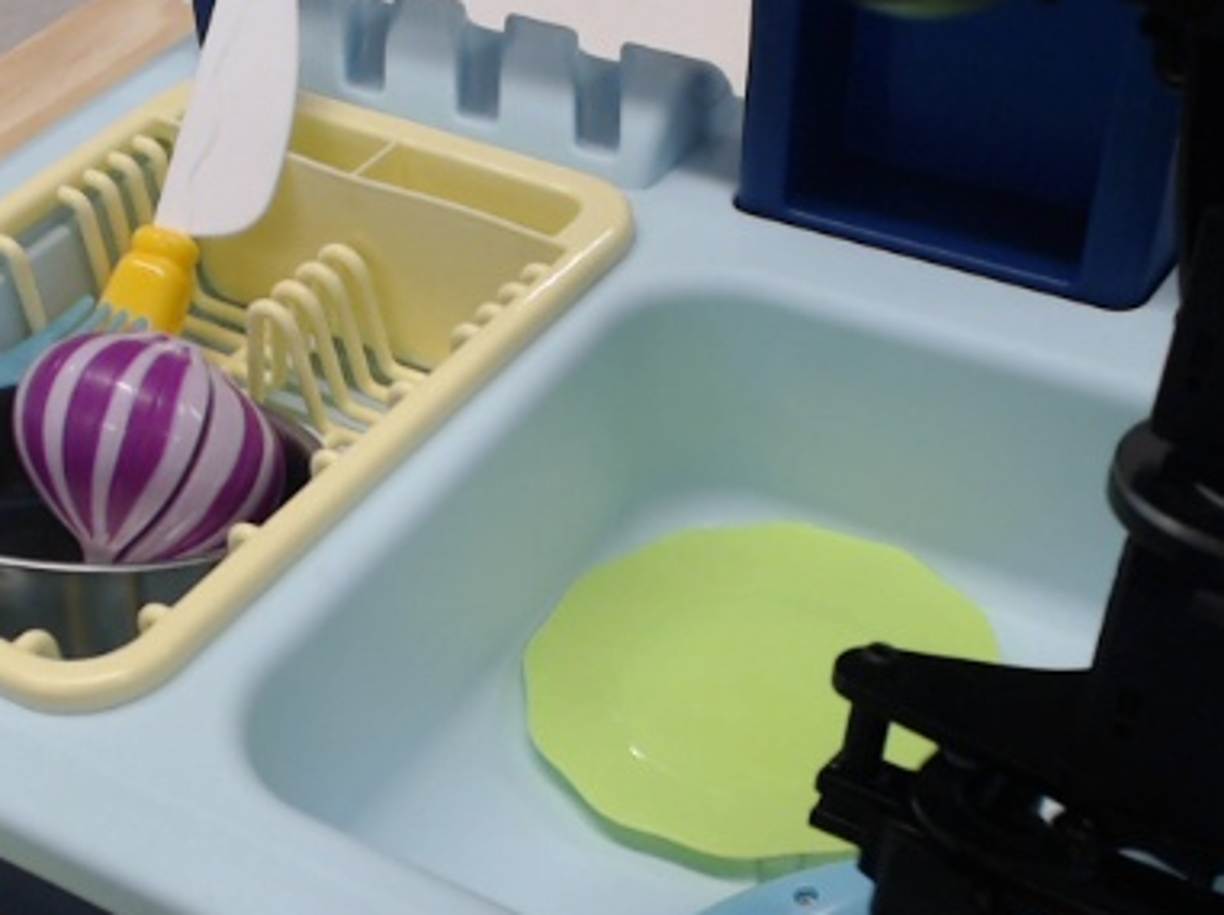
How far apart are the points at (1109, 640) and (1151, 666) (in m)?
0.006
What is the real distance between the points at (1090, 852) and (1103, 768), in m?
0.03
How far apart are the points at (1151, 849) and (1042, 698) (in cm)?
3.2
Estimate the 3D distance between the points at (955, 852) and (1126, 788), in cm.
2.7
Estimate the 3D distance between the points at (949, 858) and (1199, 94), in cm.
10.4
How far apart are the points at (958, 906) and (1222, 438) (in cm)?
7.7
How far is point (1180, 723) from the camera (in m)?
0.24
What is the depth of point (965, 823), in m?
0.27
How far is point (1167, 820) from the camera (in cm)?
25.1
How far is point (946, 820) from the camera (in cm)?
27.3
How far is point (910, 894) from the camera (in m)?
0.28
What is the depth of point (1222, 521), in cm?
22.3
